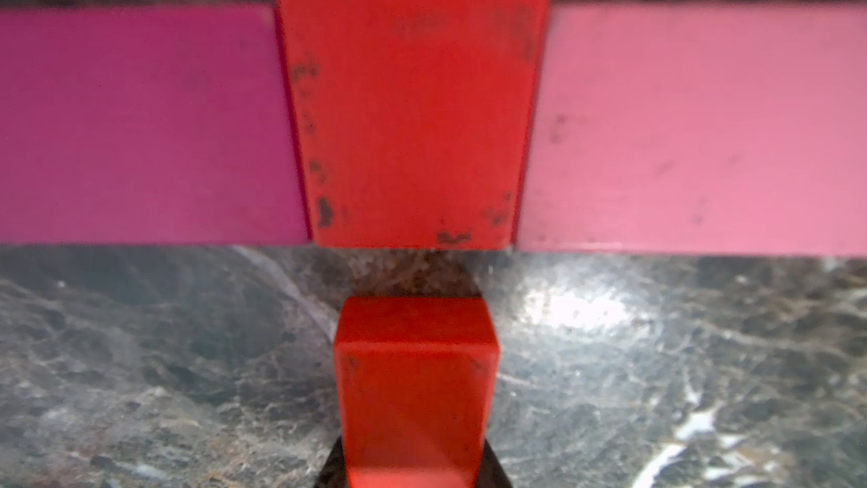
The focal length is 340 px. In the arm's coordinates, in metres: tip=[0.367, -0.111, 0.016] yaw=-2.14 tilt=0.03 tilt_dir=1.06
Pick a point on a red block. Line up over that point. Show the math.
Red block: pixel (411, 42)
Spot straight below the gripper: (412, 448)
Gap right in the picture ≈ 0.001 m
Gap up in the picture ≈ 0.091 m
Picture right, in the arm's axes = (cos(yaw), sin(yaw)) = (cos(-2.14), sin(-2.14)) = (-0.539, -0.842)
Picture up, in the arm's axes = (-sin(yaw), cos(yaw)) = (0.842, -0.539)
Move = gap right × picture right + gap up × picture up = 0.001 × (-0.539, -0.842) + 0.091 × (0.842, -0.539) = (0.076, -0.050) m
New position = tip + move = (0.367, -0.111) + (0.076, -0.050) = (0.443, -0.161) m
Distance to move = √(0.076² + (-0.050)²) = 0.091 m
Lined up before moving (within 0.02 m)? 0.091 ≥ 0.02, so no
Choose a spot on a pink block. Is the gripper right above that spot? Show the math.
Pink block: pixel (723, 125)
Spot straight below the gripper: (412, 448)
Gap right in the picture ≈ 0.038 m
Gap up in the picture ≈ 0.083 m
Picture right, in the arm's axes = (cos(yaw), sin(yaw)) = (cos(-2.14), sin(-2.14)) = (-0.539, -0.842)
Picture up, in the arm's axes = (-sin(yaw), cos(yaw)) = (0.842, -0.539)
Move = gap right × picture right + gap up × picture up = 0.038 × (-0.539, -0.842) + 0.083 × (0.842, -0.539) = (0.049, -0.077) m
New position = tip + move = (0.367, -0.111) + (0.049, -0.077) = (0.416, -0.188) m
Distance to move = √(0.049² + (-0.077)²) = 0.091 m
Lined up (within 0.02 m)? 0.091 ≥ 0.02, so no
